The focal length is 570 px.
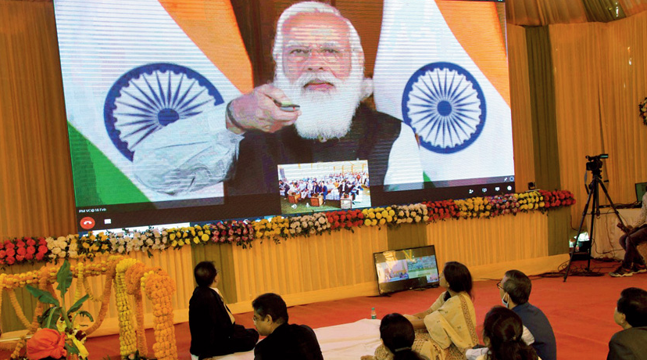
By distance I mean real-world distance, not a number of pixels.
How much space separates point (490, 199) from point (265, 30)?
12.3 ft

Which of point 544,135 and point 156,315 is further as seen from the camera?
point 544,135

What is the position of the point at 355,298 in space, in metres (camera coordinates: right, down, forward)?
(0.40, 1.47, 7.06)

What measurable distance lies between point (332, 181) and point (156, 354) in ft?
12.3

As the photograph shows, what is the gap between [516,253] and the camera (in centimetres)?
811

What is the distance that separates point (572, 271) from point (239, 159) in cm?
480

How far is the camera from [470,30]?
26.6 ft

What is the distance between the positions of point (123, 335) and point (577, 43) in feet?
27.7

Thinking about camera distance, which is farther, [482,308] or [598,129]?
[598,129]

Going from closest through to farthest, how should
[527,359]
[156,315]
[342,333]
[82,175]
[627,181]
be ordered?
[527,359], [156,315], [342,333], [82,175], [627,181]

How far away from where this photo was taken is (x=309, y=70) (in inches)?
283

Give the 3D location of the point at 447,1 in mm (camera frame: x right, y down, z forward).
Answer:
(1731, -2483, 7984)

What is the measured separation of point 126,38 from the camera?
6.42 m

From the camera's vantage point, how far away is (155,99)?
6.55 meters

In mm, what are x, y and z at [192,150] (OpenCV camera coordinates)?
(-1518, -340, 6648)

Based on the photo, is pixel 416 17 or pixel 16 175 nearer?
pixel 16 175

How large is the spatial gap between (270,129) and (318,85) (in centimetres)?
86

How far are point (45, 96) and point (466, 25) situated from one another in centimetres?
558

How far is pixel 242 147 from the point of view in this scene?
683 cm

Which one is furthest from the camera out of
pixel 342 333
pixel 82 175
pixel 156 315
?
pixel 82 175

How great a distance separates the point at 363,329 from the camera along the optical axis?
5.35m

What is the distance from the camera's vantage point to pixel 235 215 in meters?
6.78

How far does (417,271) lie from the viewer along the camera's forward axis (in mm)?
7396
